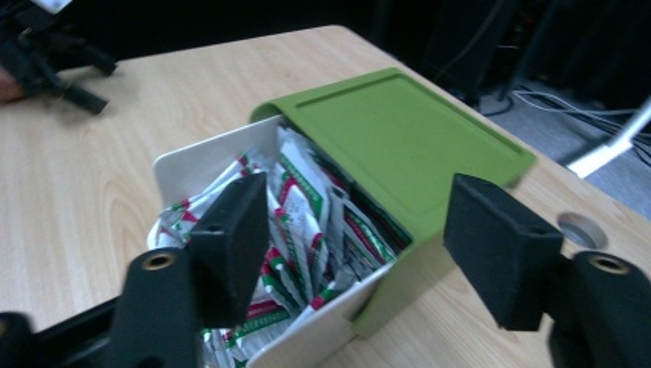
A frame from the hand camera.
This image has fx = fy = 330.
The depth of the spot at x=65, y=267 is 266 mm.
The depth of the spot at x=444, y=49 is 1511 mm.
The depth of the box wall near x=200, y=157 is 222 mm.
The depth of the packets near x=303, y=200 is 211 mm.
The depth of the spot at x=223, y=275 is 71 mm.
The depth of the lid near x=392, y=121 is 235 mm.
